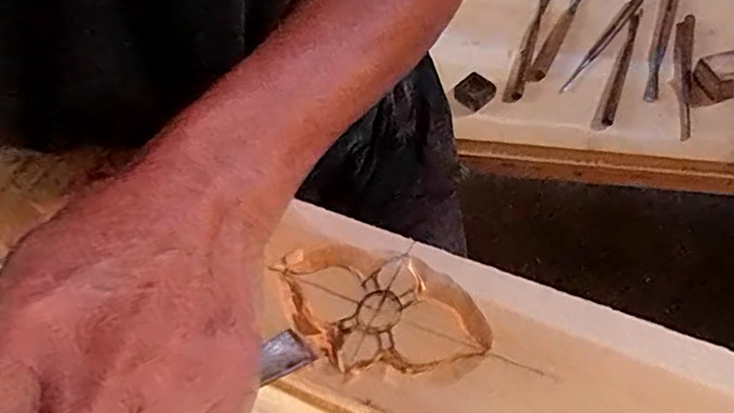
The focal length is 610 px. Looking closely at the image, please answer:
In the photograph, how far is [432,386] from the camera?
0.241 meters

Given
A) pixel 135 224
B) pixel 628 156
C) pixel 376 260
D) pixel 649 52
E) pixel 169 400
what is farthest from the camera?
pixel 649 52

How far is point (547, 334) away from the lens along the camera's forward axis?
9.18 inches

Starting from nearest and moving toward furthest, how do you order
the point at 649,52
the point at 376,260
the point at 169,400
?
1. the point at 169,400
2. the point at 376,260
3. the point at 649,52

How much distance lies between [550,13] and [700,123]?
12.61 inches

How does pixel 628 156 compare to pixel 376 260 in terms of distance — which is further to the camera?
pixel 628 156

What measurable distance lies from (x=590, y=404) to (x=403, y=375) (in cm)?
7.4

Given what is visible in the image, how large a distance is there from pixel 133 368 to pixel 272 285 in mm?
85

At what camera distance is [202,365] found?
22.2 centimetres

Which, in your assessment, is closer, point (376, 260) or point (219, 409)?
point (219, 409)

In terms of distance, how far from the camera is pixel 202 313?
0.754 ft

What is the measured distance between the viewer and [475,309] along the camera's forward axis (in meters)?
0.249

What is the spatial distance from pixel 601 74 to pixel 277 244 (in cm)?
79.2

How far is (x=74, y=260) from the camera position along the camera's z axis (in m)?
0.218

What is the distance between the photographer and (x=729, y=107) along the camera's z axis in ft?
2.880

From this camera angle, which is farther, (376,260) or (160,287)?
(376,260)

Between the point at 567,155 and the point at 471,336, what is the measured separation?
2.208 feet

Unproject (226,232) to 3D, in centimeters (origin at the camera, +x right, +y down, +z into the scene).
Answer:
(-5.4, 1.1, 26.3)

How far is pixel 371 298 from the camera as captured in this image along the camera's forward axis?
0.876ft

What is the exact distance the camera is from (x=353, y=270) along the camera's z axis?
282 millimetres

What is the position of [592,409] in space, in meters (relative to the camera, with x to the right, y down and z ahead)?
(0.084, 0.076, 0.216)

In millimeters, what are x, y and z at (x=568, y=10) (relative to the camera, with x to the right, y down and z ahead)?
(348, -340, 1013)

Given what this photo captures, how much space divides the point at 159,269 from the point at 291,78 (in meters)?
0.109
